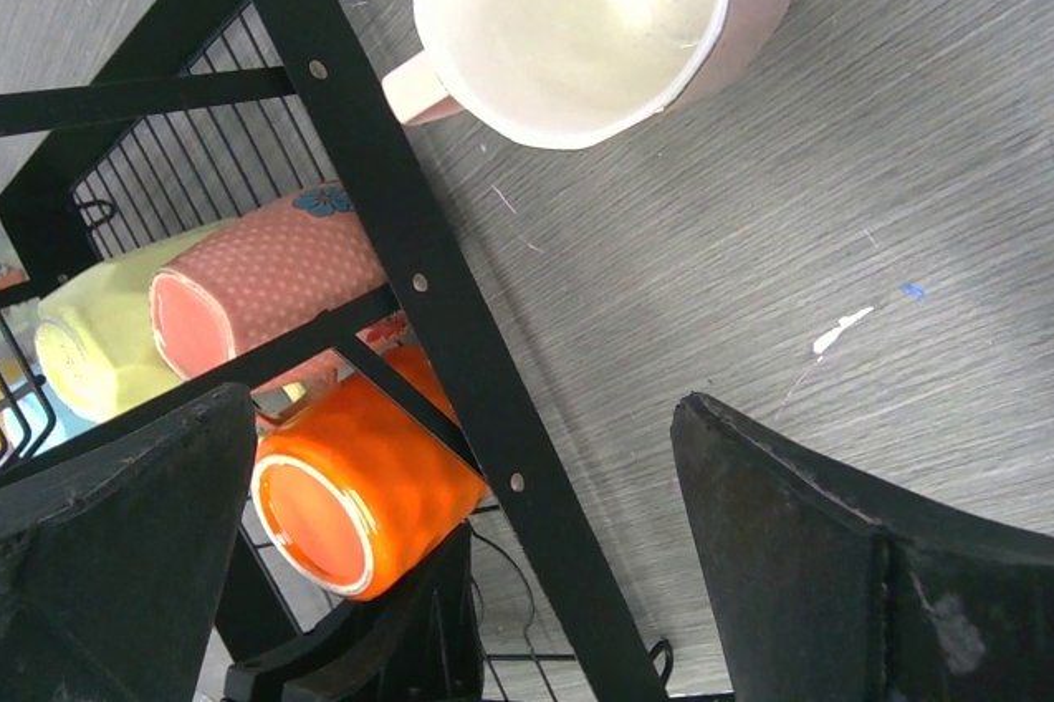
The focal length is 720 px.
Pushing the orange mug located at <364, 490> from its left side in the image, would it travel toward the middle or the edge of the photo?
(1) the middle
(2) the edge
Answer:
(1)
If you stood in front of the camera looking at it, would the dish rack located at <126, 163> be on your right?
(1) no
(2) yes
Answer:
(2)
